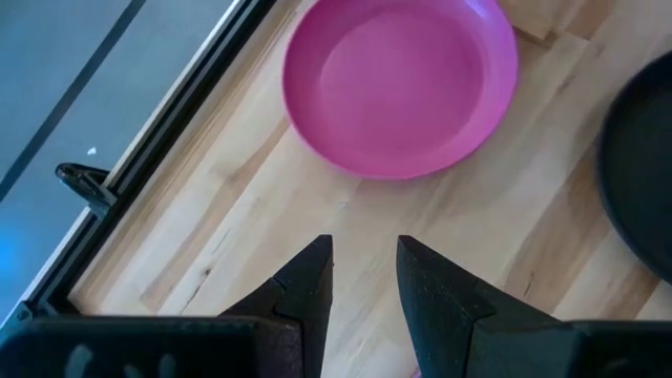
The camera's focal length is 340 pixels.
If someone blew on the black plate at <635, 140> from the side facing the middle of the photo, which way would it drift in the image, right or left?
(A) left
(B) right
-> B
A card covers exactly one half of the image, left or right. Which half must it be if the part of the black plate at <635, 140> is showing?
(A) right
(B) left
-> B
